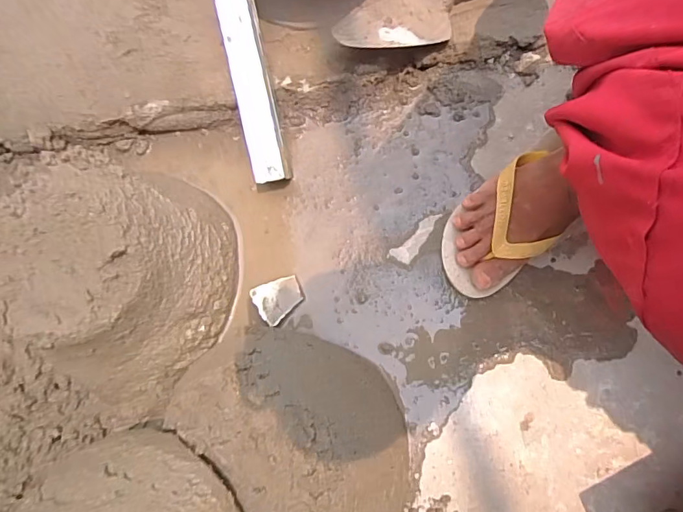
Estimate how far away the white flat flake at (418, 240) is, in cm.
53.8
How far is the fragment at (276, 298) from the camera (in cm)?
51.5
